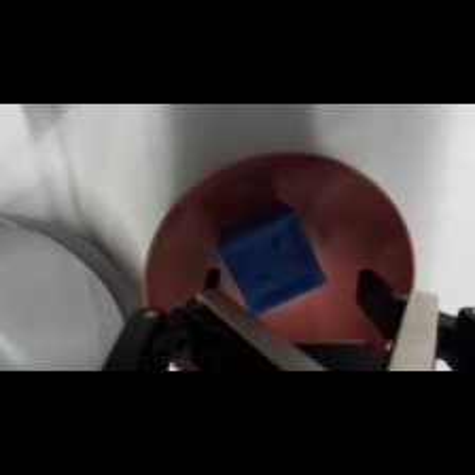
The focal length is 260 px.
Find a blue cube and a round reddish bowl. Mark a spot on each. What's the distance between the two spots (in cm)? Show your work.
Blue cube: pixel (272, 257), depth ≈ 17.2 cm
Round reddish bowl: pixel (355, 206), depth ≈ 17.4 cm
Gap across the image ≈ 6.6 cm
Depth gap = 17.4 - 17.2 = 0.2 cm
Straight-line distance = √(gap across the image² + depth gap²) = √(6.6² + 0.2²) = 6.6 cm
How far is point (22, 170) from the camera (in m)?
0.189
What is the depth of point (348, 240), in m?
0.197
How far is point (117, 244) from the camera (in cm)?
20.8
